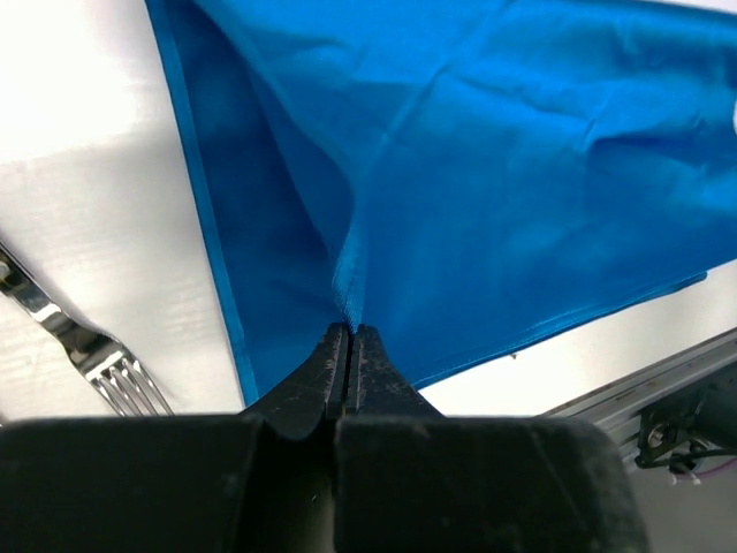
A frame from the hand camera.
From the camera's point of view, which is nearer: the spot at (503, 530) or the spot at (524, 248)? The spot at (503, 530).
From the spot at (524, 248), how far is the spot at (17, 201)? About 309 millimeters.
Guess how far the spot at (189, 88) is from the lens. About 218 millimeters.
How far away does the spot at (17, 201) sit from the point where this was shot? About 200 millimeters.
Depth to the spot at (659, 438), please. About 504 millimeters.
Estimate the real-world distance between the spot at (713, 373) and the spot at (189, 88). About 616 millimeters.
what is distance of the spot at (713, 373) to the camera About 527 millimeters.
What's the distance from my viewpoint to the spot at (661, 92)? About 361 millimeters.
